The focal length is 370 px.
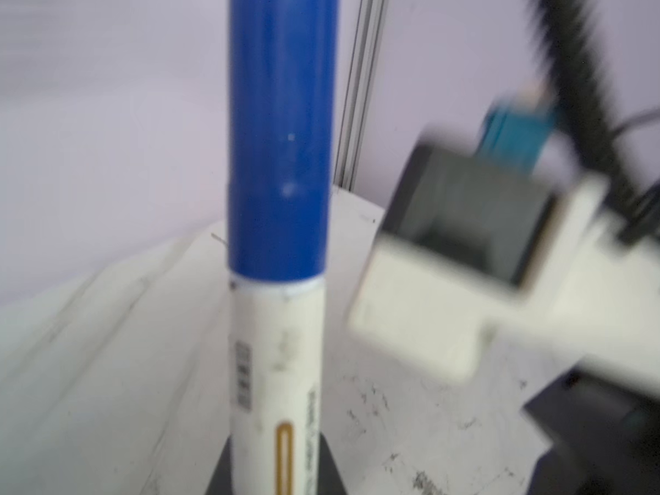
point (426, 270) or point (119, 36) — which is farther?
point (119, 36)

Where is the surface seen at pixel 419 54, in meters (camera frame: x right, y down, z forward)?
(0.133, -0.280, 0.595)

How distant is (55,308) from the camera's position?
1.100 feet

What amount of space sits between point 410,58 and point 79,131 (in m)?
0.490

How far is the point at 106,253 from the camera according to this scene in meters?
0.397

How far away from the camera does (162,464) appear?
251 mm

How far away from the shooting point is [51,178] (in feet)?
1.066

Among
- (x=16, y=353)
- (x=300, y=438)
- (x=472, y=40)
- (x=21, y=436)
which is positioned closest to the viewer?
(x=300, y=438)

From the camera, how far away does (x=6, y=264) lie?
1.048ft

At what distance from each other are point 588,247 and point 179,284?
38.5 cm

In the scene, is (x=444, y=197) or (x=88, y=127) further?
(x=88, y=127)

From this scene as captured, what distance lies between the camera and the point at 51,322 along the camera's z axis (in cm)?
32.2

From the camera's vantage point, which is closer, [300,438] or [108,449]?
[300,438]

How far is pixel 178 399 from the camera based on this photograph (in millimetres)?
292

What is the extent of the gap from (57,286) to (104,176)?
4.74 inches

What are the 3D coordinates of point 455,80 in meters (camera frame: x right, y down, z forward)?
(0.180, -0.233, 0.581)

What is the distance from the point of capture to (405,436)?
0.311m

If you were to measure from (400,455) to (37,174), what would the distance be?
39.0 cm

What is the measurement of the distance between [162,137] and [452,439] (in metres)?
0.398

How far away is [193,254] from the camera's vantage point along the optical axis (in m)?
0.441

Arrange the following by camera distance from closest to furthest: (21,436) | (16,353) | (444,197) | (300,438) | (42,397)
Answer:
(300,438) → (444,197) → (21,436) → (42,397) → (16,353)

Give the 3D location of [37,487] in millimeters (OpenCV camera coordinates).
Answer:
(-193, 148, 222)
